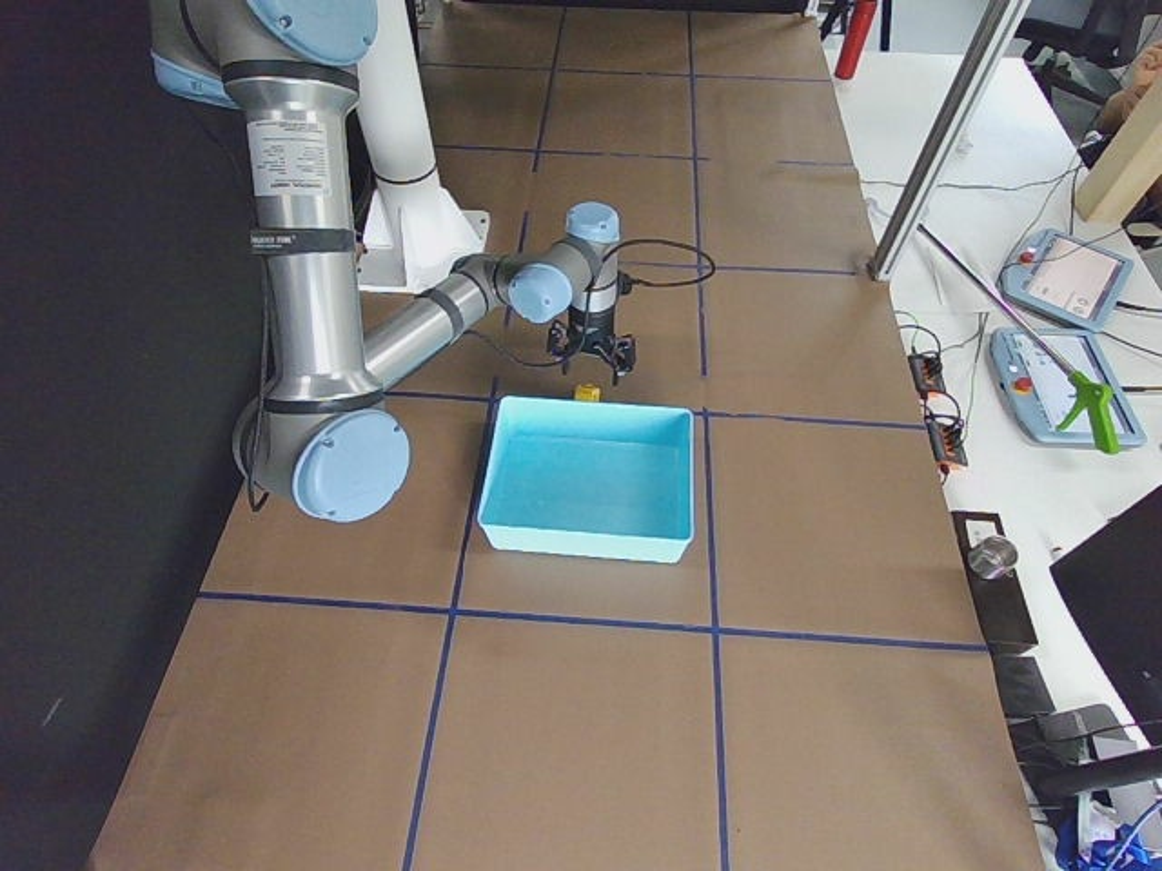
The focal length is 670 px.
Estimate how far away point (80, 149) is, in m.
0.824
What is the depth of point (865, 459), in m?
1.184
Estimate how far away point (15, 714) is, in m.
0.820
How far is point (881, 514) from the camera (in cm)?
111.9
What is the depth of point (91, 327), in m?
0.877
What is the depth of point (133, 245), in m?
0.943
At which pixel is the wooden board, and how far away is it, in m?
(1115, 184), 1.644 m
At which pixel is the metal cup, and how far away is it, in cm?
(992, 557), 108.5 cm
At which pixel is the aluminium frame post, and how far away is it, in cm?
(992, 37), 102.8 cm
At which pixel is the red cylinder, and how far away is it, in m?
(857, 26), 2.004 m
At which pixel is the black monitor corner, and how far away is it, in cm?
(1110, 585), 90.2 cm
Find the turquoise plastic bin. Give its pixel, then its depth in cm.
(598, 479), 114.9 cm
